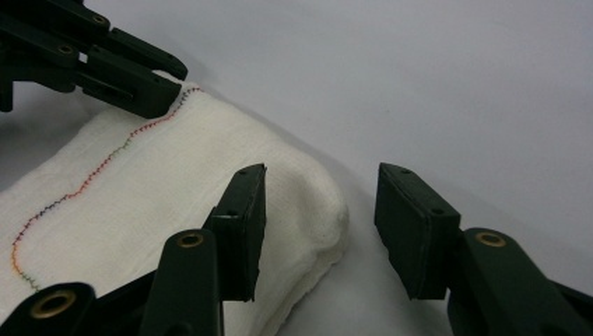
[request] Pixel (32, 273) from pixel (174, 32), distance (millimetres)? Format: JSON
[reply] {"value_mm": 166}
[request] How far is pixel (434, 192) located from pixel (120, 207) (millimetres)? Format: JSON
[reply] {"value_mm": 107}
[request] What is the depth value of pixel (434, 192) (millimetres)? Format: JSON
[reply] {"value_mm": 75}
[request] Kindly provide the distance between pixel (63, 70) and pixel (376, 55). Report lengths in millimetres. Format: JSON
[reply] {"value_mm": 145}
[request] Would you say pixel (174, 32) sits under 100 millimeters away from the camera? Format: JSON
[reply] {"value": false}
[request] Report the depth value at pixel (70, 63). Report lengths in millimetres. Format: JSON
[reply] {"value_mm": 126}
